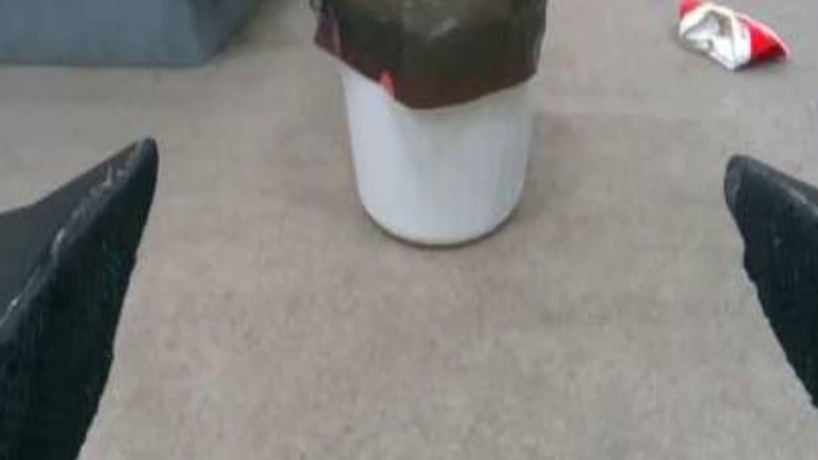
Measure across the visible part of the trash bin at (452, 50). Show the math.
Physical size ≈ 22.4 cm
Edge pixels: (315, 34), (538, 61)
Size in the image = √((538 - 315)² + (61 - 34)²) = 225 px
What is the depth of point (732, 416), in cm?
52.3
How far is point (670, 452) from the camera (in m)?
0.504
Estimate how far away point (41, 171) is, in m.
0.880
